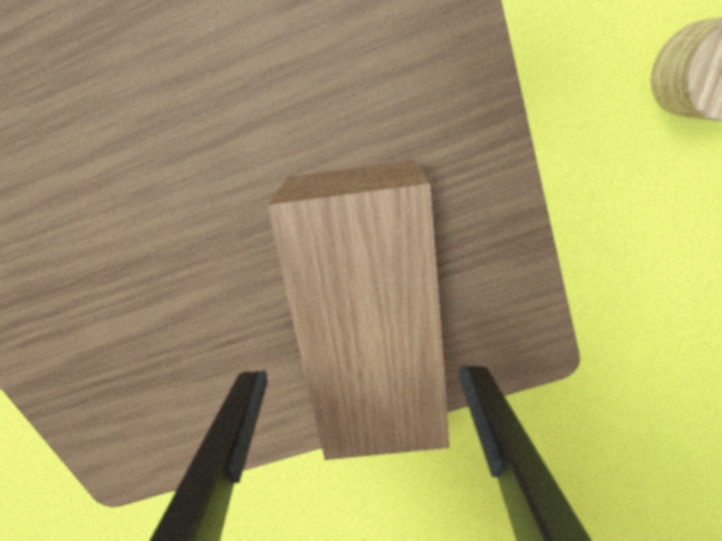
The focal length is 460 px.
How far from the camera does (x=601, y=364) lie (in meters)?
0.21

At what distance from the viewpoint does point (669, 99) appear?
6.27 inches

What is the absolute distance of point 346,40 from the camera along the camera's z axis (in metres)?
0.16

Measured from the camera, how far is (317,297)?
152 millimetres

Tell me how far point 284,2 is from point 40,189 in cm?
12.0

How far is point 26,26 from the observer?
158 mm

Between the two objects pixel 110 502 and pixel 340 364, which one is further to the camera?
pixel 110 502

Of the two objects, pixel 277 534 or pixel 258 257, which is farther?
pixel 277 534

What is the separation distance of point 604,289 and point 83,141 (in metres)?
0.22

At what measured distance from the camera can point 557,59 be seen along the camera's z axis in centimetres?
16.3

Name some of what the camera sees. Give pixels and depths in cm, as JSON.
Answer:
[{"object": "cylinder", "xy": [691, 71], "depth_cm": 14.4}, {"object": "block", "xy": [365, 306], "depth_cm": 15.4}]

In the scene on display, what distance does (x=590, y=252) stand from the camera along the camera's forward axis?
7.57 inches

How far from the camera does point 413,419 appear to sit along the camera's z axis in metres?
0.17

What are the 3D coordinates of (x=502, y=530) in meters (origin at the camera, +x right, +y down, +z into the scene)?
(0.080, 0.148, 0.259)

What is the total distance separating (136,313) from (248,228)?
0.07m

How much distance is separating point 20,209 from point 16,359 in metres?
0.08

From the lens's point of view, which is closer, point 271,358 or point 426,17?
point 426,17

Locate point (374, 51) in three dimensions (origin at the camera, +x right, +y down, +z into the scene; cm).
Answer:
(0.5, -7.7, 16.1)
